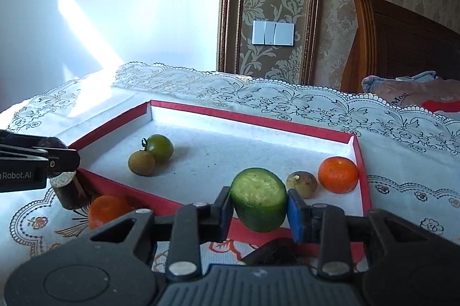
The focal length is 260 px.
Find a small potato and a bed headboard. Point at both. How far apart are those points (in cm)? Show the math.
Small potato: pixel (301, 180), depth ≈ 24.8 cm
Bed headboard: pixel (396, 41), depth ≈ 115.9 cm
Gap across the image ≈ 83.8 cm
Depth gap = 115.9 - 24.8 = 91.1 cm
Straight-line distance = √(gap across the image² + depth gap²) = √(83.8² + 91.1²) = 123.8 cm
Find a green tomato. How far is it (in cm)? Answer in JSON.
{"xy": [157, 144], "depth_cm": 28.4}
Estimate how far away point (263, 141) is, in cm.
35.8
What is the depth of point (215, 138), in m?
0.359
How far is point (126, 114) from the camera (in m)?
0.342
